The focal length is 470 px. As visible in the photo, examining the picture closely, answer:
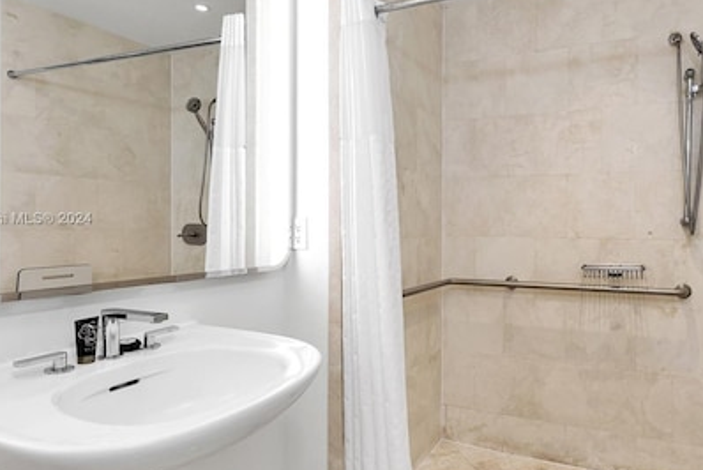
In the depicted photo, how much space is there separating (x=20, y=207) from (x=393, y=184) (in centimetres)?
97

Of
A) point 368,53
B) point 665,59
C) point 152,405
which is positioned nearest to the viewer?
point 152,405

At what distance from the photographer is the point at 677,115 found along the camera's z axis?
5.94ft

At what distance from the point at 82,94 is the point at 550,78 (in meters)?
1.84

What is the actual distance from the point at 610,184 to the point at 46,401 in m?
2.05

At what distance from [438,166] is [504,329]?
88 cm

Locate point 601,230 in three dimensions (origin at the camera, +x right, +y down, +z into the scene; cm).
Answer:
(114, -2, 199)

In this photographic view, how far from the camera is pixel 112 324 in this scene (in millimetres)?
1239

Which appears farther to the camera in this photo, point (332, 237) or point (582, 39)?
point (582, 39)

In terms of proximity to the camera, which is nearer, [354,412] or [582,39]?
[354,412]

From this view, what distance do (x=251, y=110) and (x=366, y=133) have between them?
39 centimetres

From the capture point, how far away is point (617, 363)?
1.98 meters

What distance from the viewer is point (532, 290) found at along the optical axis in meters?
2.18

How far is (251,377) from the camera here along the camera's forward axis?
4.27ft

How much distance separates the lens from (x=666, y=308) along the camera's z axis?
1863 millimetres

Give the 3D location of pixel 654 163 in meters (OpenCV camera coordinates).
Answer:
(1.33, -0.31, 1.86)

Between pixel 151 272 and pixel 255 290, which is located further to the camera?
pixel 255 290

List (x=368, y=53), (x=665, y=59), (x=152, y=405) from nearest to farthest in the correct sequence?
(x=152, y=405) → (x=368, y=53) → (x=665, y=59)

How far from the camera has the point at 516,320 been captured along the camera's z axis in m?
2.23

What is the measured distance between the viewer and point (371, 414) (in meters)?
1.58

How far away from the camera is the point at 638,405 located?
1.94 metres

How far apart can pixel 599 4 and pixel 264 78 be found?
5.06ft

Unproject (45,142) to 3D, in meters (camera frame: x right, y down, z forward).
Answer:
(-0.66, -0.21, 1.18)
